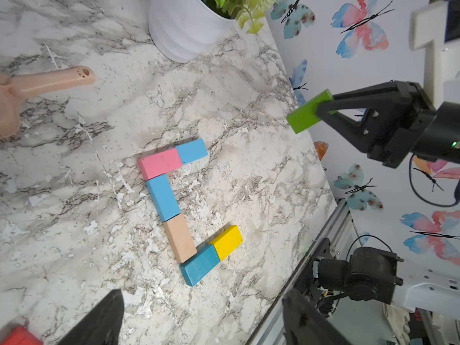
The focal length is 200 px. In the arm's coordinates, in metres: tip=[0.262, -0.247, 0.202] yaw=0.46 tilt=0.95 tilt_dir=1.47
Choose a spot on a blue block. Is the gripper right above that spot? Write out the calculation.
Blue block: at (164, 200)
Spot straight below the gripper: (107, 267)
Error right in the image ≈ 0.062 m
Error up in the image ≈ 0.081 m
Image right, in the arm's axes = (cos(yaw), sin(yaw)) = (cos(0.46), sin(0.46)) = (0.896, 0.444)
Image up, in the arm's axes = (-sin(yaw), cos(yaw)) = (-0.444, 0.896)
Move = error right · image right + error up · image up = 0.062 · (0.896, 0.444) + 0.081 · (-0.444, 0.896) = (0.020, 0.100) m
Target = tip + move = (0.262, -0.247) + (0.020, 0.100) = (0.282, -0.147) m
Length of the move = √(0.020² + 0.100²) = 0.102 m
Lined up (within 0.02 m)? 0.102 ≥ 0.02, so no
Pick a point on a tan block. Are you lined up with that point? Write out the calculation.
Tan block: at (180, 239)
Spot straight below the gripper: (107, 267)
Error right in the image ≈ 0.089 m
Error up in the image ≈ 0.032 m
Image right, in the arm's axes = (cos(yaw), sin(yaw)) = (cos(0.46), sin(0.46)) = (0.896, 0.444)
Image up, in the arm's axes = (-sin(yaw), cos(yaw)) = (-0.444, 0.896)
Move = error right · image right + error up · image up = 0.089 · (0.896, 0.444) + 0.032 · (-0.444, 0.896) = (0.066, 0.068) m
Target = tip + move = (0.262, -0.247) + (0.066, 0.068) = (0.328, -0.179) m
Length of the move = √(0.066² + 0.068²) = 0.095 m
Lined up (within 0.02 m)? 0.095 ≥ 0.02, so no
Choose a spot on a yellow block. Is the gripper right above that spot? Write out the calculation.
Yellow block: at (226, 242)
Spot straight below the gripper: (107, 267)
Error right in the image ≈ 0.177 m
Error up in the image ≈ 0.027 m
Image right, in the arm's axes = (cos(yaw), sin(yaw)) = (cos(0.46), sin(0.46)) = (0.896, 0.444)
Image up, in the arm's axes = (-sin(yaw), cos(yaw)) = (-0.444, 0.896)
Move = error right · image right + error up · image up = 0.177 · (0.896, 0.444) + 0.027 · (-0.444, 0.896) = (0.147, 0.103) m
Target = tip + move = (0.262, -0.247) + (0.147, 0.103) = (0.409, -0.144) m
Length of the move = √(0.147² + 0.103²) = 0.179 m
Lined up (within 0.02 m)? 0.179 ≥ 0.02, so no
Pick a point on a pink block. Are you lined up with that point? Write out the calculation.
Pink block: at (164, 161)
Spot straight below the gripper: (107, 267)
Error right in the image ≈ 0.058 m
Error up in the image ≈ 0.134 m
Image right, in the arm's axes = (cos(yaw), sin(yaw)) = (cos(0.46), sin(0.46)) = (0.896, 0.444)
Image up, in the arm's axes = (-sin(yaw), cos(yaw)) = (-0.444, 0.896)
Move = error right · image right + error up · image up = 0.058 · (0.896, 0.444) + 0.134 · (-0.444, 0.896) = (-0.008, 0.146) m
Target = tip + move = (0.262, -0.247) + (-0.008, 0.146) = (0.254, -0.101) m
Length of the move = √((-0.008)² + 0.146²) = 0.146 m
Lined up (within 0.02 m)? 0.146 ≥ 0.02, so no
